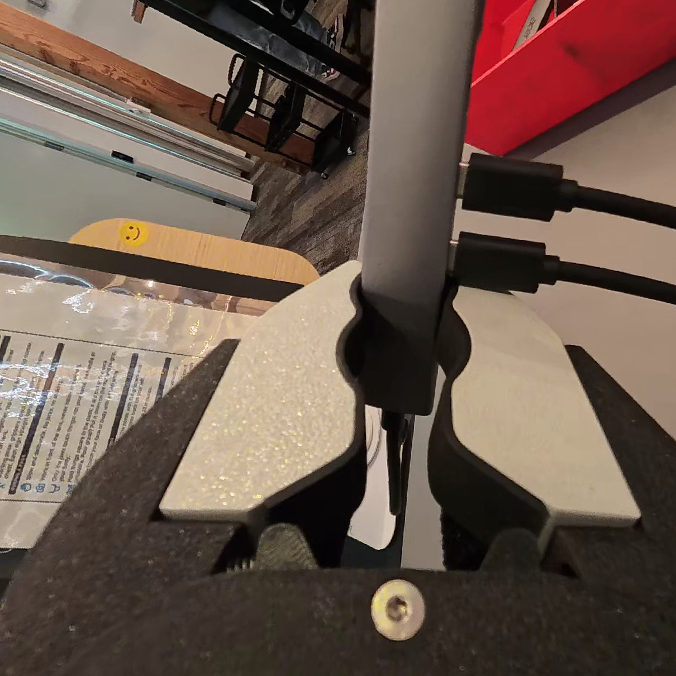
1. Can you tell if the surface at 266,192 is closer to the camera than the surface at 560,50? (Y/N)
N
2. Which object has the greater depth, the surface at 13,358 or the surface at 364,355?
surface at 13,358
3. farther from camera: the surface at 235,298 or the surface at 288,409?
surface at 235,298
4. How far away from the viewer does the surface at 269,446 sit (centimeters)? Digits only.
7.6
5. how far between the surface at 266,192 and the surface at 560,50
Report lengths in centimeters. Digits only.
407.7
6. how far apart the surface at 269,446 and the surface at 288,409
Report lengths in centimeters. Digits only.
0.8
